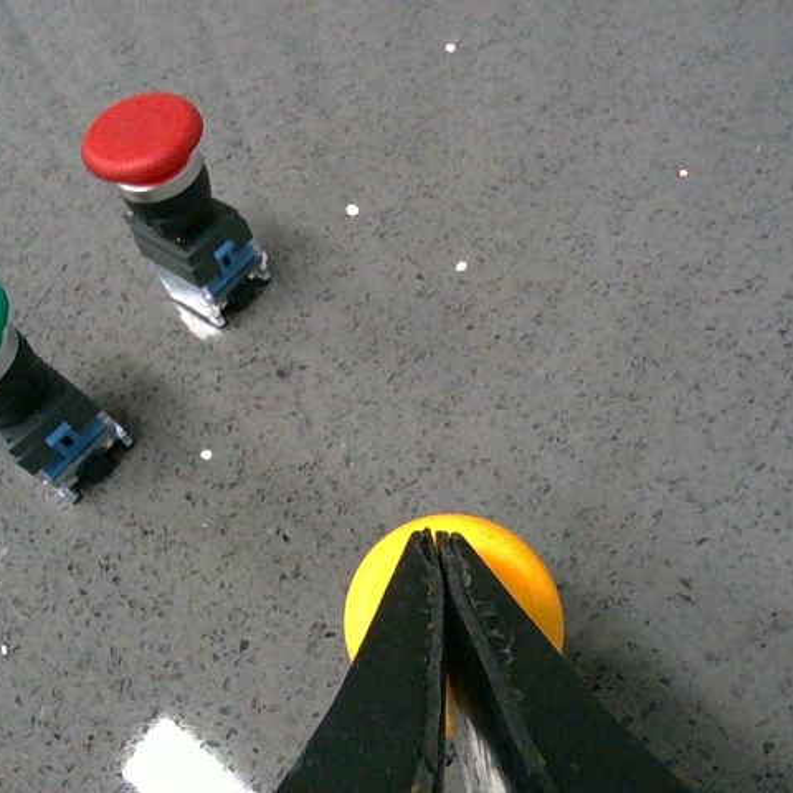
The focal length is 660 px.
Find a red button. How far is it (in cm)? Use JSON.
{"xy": [144, 139], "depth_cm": 20.4}
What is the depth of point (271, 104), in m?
0.34
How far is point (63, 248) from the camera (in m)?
0.30
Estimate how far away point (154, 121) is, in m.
0.21
